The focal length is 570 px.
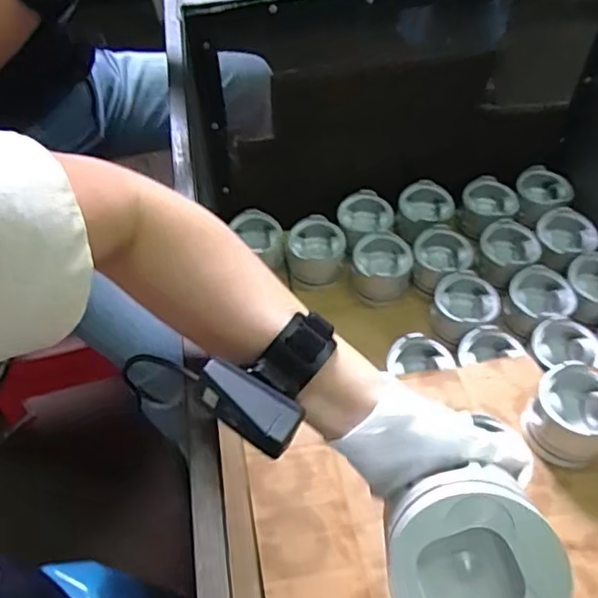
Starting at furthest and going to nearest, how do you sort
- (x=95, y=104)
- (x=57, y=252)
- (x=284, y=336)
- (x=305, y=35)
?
(x=305, y=35), (x=95, y=104), (x=284, y=336), (x=57, y=252)

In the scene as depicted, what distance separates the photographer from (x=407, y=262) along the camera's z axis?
1007 mm

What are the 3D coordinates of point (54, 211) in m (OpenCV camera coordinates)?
(-0.107, -0.038, 0.252)

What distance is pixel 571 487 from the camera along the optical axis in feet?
2.415

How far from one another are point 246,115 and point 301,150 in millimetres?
123

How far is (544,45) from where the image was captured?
5.684 ft

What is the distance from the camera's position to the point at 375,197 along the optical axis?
109.3 centimetres

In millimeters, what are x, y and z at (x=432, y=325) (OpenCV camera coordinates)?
(232, 47, 1001)

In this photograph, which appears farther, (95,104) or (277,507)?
(95,104)

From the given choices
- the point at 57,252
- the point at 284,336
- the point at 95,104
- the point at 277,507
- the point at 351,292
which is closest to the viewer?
the point at 57,252

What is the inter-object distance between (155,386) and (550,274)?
0.703 m

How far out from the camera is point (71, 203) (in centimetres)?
26.4

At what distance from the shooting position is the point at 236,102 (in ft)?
3.328

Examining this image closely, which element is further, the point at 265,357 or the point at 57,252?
the point at 265,357

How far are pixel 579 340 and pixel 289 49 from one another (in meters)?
0.698

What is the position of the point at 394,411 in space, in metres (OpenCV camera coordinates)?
(0.062, 0.073, 0.372)

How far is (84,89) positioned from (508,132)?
0.774 m

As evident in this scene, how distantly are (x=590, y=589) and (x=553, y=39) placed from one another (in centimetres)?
159.5

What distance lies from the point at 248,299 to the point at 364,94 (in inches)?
26.03

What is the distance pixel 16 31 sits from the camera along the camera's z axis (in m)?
0.551

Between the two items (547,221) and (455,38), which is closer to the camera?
(455,38)

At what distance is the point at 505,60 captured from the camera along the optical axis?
5.844 ft

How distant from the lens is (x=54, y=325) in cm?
25.4
